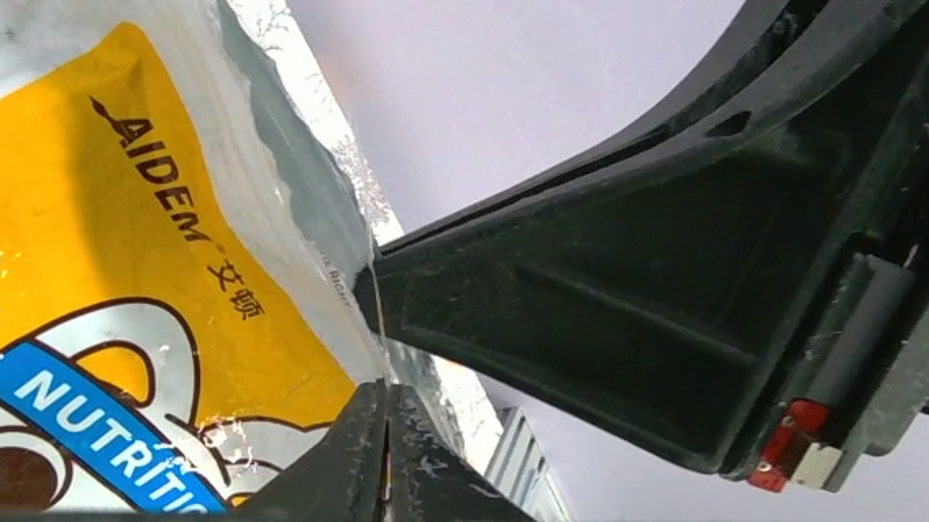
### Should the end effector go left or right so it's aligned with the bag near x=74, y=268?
Left

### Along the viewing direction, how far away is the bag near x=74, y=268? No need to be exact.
6 inches

